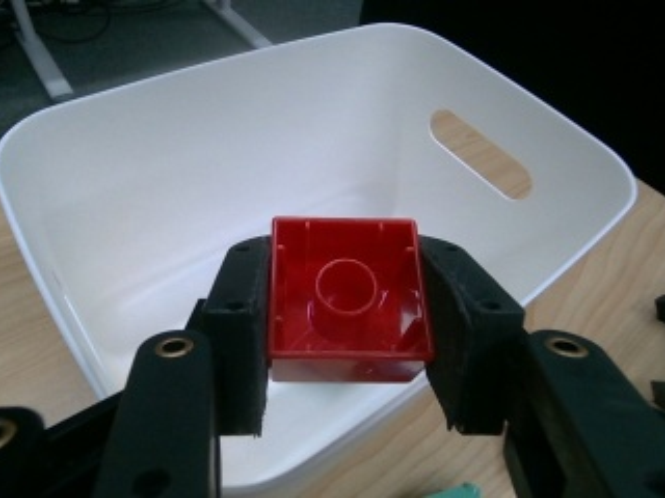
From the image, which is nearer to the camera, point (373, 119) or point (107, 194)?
point (107, 194)

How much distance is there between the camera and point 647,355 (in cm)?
35.5

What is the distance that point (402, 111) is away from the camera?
327 mm

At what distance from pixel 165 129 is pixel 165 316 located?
4.85 inches

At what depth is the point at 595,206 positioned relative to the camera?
0.246 meters

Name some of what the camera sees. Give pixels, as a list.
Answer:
- red block (346, 301)

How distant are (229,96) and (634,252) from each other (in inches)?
15.10

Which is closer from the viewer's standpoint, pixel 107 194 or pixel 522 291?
pixel 107 194

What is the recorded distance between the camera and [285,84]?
0.267m

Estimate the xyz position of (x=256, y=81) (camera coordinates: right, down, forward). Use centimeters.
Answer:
(-4.3, -9.4, 25.1)

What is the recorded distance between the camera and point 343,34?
0.271m

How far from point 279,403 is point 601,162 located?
221mm

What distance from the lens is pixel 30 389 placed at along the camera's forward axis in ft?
0.818

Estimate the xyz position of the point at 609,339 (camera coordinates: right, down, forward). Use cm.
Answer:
(20.9, 6.9, 35.7)

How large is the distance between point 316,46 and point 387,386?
213 mm

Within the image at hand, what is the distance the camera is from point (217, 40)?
1720 millimetres

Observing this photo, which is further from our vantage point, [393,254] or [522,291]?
[522,291]

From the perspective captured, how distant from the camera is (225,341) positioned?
7.2 centimetres
